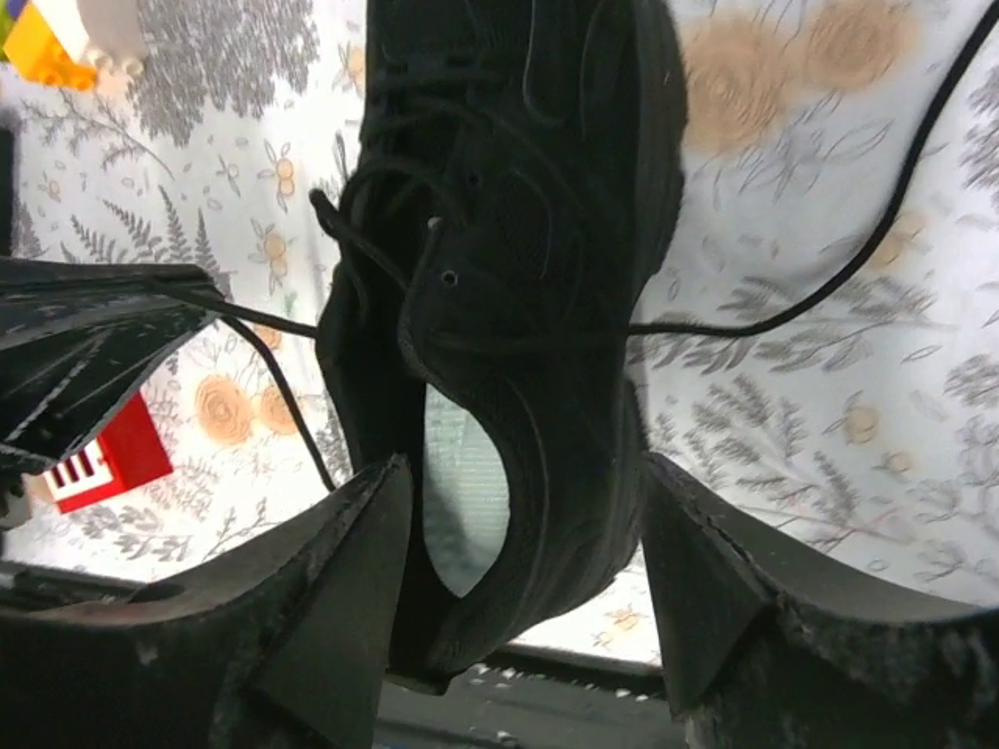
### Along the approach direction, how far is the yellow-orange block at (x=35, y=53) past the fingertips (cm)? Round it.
About 24 cm along the axis.

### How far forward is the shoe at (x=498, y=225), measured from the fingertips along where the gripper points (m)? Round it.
That'd be 0.07 m.

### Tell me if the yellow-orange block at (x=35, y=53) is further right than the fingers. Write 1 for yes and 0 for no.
0

